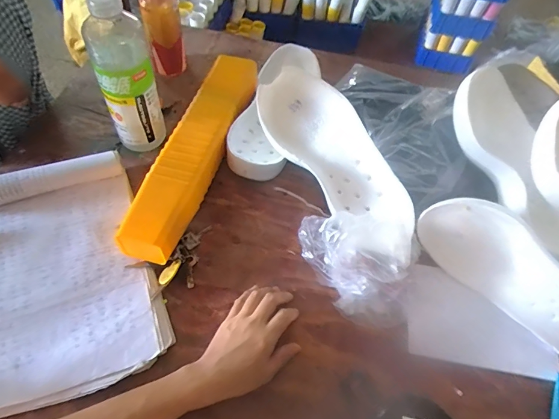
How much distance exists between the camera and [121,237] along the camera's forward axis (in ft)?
1.521

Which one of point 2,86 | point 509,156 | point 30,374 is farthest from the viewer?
point 509,156

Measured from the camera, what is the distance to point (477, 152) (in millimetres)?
554

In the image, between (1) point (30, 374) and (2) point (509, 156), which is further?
(2) point (509, 156)

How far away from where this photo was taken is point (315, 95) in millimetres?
580

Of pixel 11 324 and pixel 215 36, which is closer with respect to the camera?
pixel 11 324

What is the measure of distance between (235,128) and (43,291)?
351 millimetres

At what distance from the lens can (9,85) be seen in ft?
1.729

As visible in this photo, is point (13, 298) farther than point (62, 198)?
No

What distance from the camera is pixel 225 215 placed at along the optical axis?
57.4 centimetres

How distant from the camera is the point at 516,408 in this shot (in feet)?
1.517

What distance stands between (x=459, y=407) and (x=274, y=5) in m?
1.946

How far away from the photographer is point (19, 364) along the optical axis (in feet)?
1.394

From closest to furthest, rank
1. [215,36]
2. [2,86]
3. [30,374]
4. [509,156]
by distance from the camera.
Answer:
[30,374]
[2,86]
[509,156]
[215,36]

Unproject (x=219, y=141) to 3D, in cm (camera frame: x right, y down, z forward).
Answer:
(-9.0, -10.2, 57.6)

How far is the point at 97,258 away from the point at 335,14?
5.915 ft

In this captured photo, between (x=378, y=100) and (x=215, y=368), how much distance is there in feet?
1.647

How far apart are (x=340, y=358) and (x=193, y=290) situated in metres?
0.207

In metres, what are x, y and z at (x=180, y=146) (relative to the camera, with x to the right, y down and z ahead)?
(-0.140, -0.090, 0.544)

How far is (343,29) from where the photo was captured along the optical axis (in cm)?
191.6

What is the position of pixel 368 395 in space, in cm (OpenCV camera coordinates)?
(10.7, 22.5, 47.0)

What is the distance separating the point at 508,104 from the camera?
0.600 metres

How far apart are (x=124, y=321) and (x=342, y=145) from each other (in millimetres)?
380
